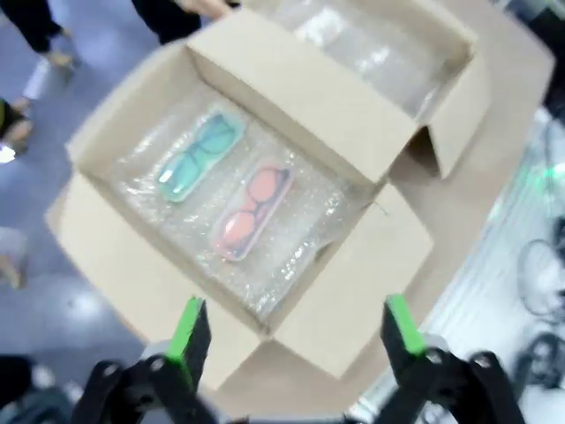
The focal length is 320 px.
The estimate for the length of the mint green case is 16cm.
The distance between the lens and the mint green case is 47cm.
